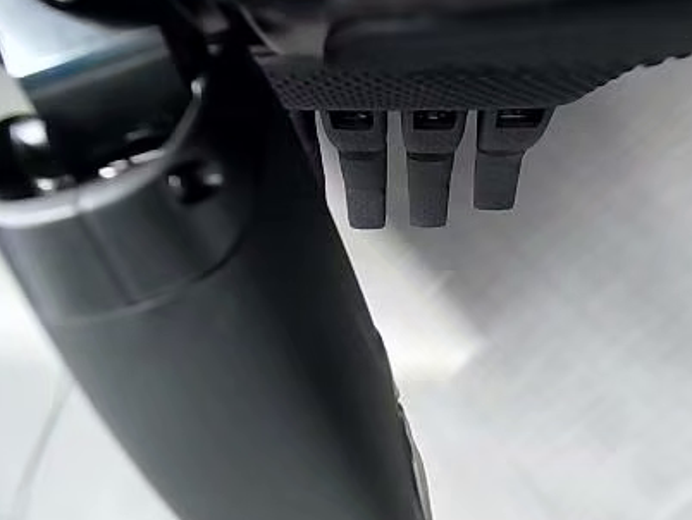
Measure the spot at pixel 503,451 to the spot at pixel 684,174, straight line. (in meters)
0.396 m
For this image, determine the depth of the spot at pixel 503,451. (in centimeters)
64.1 cm
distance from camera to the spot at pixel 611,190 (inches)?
23.8 in
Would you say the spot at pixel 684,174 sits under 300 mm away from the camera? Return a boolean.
false
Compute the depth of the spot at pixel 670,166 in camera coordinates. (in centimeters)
56.3 cm
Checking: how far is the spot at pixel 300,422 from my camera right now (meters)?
0.063 m
